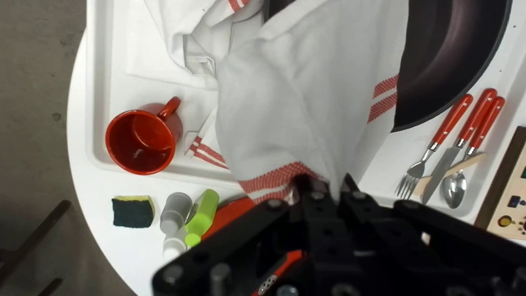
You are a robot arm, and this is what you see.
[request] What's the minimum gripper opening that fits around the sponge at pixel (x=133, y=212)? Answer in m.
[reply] 0.070 meters
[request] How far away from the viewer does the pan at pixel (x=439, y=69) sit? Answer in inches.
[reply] 16.7 inches
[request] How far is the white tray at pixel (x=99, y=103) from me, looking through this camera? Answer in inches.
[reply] 17.8 inches
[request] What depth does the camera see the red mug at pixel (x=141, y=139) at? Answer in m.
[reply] 0.481 meters
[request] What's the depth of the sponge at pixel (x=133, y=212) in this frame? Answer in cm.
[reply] 51.2 centimeters
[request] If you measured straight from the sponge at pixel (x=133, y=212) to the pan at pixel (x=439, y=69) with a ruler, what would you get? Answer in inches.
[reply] 20.6 inches
